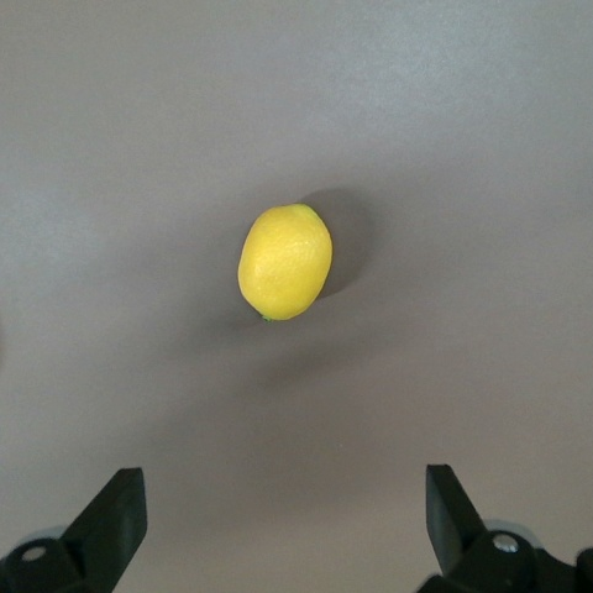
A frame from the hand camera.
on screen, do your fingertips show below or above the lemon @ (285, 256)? below
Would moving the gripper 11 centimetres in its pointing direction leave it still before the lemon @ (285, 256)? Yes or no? yes
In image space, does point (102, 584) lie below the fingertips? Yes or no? yes
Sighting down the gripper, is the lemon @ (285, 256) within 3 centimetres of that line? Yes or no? no
